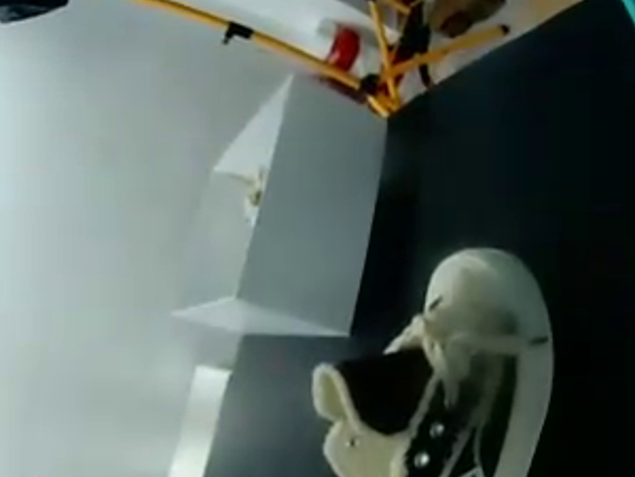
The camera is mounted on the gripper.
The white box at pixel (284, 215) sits 48.2 cm from the camera.
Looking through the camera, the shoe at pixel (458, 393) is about 23.6 cm away.
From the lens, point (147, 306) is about 151.7 cm away.
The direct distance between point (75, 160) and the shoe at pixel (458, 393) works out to 163.9 cm.
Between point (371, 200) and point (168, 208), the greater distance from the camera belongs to point (168, 208).
